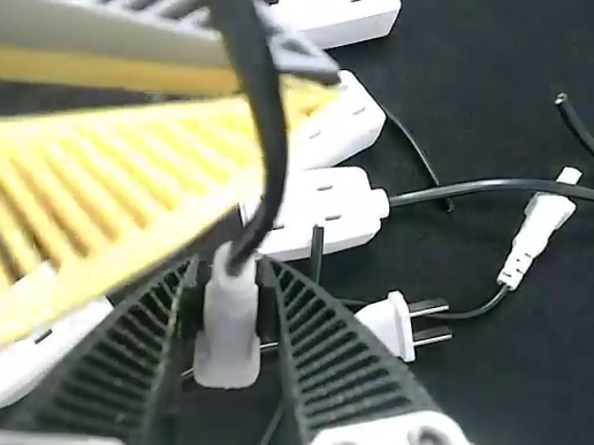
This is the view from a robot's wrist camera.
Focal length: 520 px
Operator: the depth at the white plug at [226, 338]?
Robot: Roughly 4.7 inches.
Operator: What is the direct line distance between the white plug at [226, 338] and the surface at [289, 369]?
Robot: Best guess: 1.1 inches.
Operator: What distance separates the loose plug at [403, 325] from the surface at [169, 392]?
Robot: About 4.2 inches apart.
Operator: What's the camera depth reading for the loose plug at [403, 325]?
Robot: Roughly 7.2 inches from the viewpoint.
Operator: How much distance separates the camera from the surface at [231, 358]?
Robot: Approximately 4.8 inches.
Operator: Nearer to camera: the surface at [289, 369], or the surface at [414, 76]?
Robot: The closer one is the surface at [289, 369].
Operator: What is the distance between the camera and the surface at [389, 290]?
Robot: Its depth is about 8.1 inches.
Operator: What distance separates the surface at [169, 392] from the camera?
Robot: It's 3.8 inches away.
